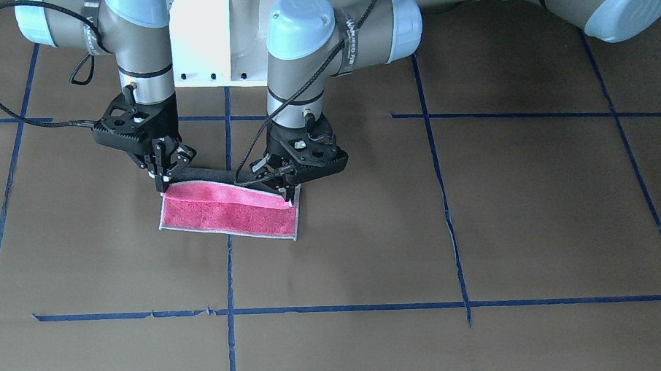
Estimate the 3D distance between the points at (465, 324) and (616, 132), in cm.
55.3
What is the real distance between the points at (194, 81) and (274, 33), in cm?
46.6
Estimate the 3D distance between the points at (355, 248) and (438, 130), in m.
0.33
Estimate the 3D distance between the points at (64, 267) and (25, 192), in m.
0.17
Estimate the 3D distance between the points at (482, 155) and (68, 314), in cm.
81.7
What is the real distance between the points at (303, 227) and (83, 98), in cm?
51.5
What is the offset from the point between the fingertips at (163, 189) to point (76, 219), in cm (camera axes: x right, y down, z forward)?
-15.8, 4.8, 2.4
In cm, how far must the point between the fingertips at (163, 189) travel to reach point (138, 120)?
18.5
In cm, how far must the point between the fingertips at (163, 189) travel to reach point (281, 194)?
20.3
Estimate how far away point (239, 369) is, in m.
0.80
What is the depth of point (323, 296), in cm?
85.2
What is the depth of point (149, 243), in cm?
87.9
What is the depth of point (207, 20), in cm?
98.6
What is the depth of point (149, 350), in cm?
80.7
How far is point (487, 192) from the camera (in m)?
0.96
